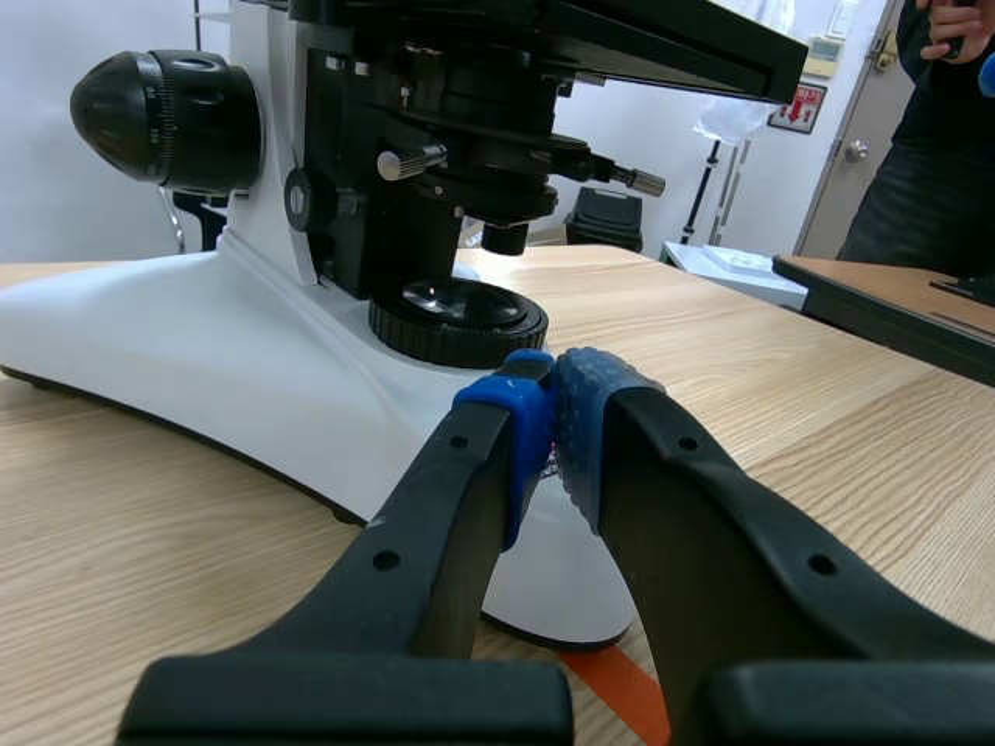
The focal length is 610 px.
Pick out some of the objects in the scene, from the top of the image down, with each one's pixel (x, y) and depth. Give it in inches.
- gray door: [880, 97], 92.2 in
- white and black microscope: [330, 328], 8.7 in
- orange tape strip: [631, 693], 7.3 in

